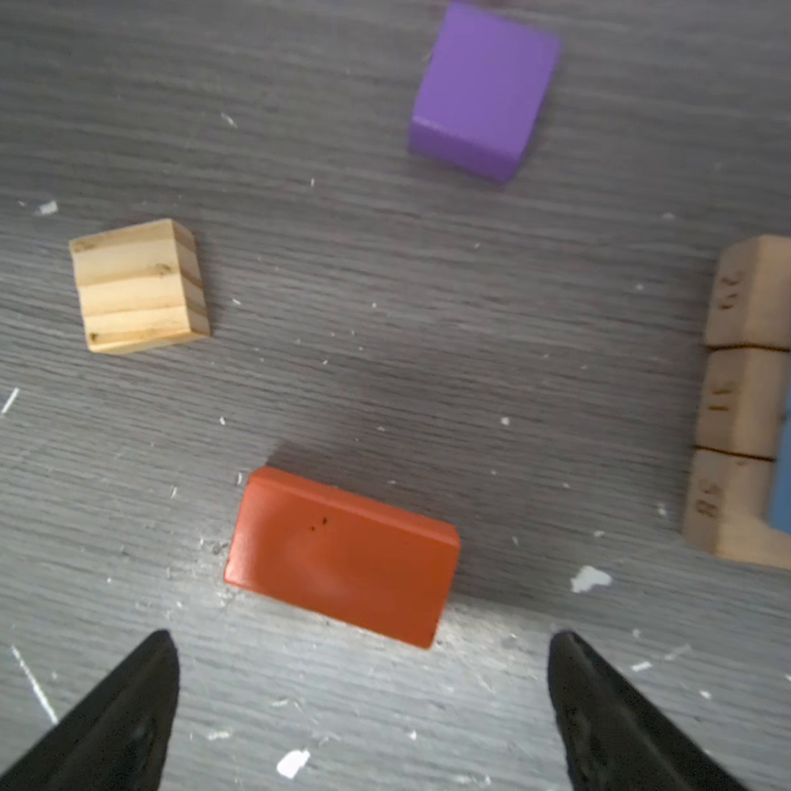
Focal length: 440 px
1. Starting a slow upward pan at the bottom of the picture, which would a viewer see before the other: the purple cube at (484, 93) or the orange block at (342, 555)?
the orange block
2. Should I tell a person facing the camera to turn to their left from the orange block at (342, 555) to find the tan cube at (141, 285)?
no
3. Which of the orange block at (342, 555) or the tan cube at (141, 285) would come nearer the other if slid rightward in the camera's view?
the tan cube
